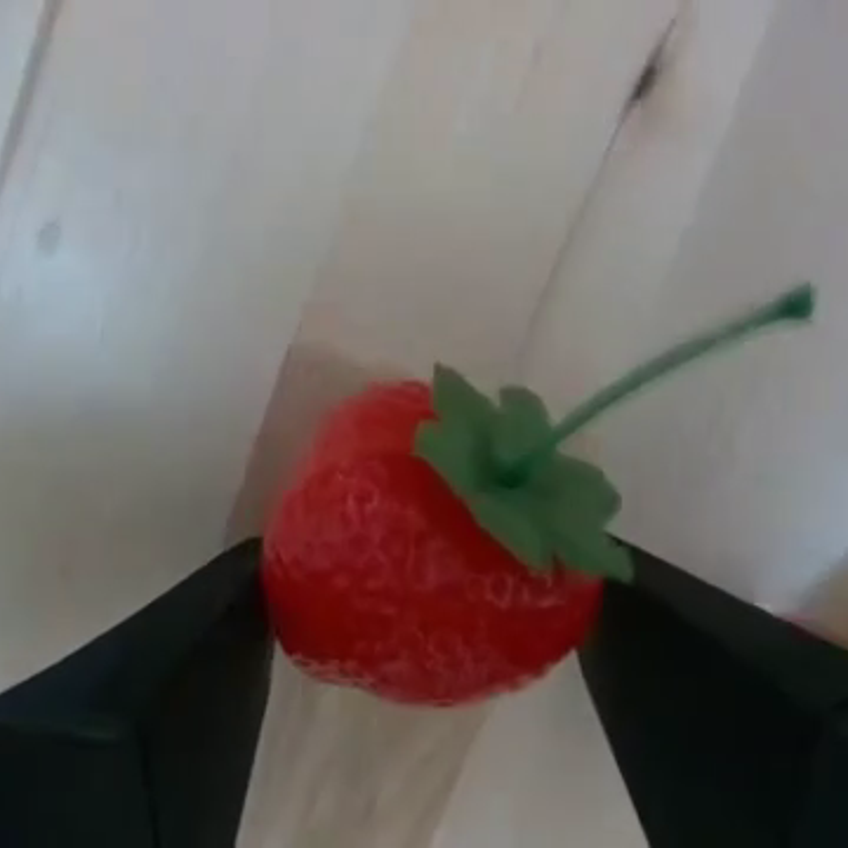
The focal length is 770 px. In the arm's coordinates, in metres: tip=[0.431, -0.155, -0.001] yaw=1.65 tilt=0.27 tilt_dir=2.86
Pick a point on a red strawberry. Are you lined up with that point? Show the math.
Red strawberry: at (415, 573)
Spot straight below the gripper: (417, 563)
Gap right in the picture ≈ -0.005 m
Gap up in the picture ≈ 0.006 m
Picture right, in the arm's axes = (cos(yaw), sin(yaw)) = (cos(1.65), sin(1.65)) = (-0.079, 0.997)
Picture up, in the arm's axes = (-sin(yaw), cos(yaw)) = (-0.997, -0.079)
Move = gap right × picture right + gap up × picture up = -0.005 × (-0.079, 0.997) + 0.006 × (-0.997, -0.079) = (-0.006, -0.005) m
Goal = tip + move = (0.431, -0.155) + (-0.006, -0.005) = (0.425, -0.160) m
Length of the move = √((-0.006)² + (-0.005)²) = 0.008 m
Lined up (within 0.02 m)? 0.008 < 0.02, so yes
